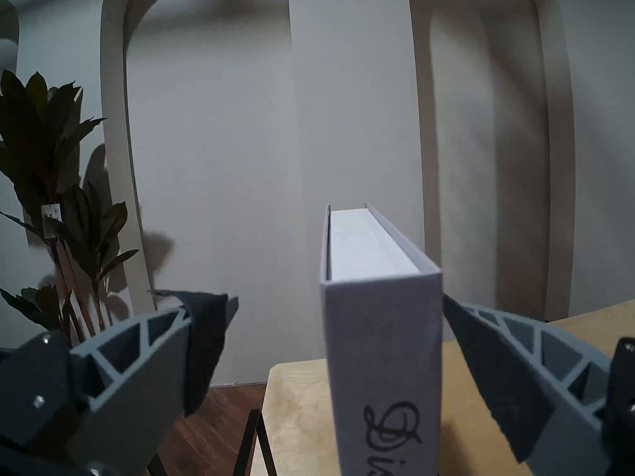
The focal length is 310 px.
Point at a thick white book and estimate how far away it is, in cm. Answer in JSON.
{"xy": [381, 286], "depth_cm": 7.3}
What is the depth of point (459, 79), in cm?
143.2
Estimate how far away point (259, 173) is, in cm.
139.6
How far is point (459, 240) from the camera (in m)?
1.538
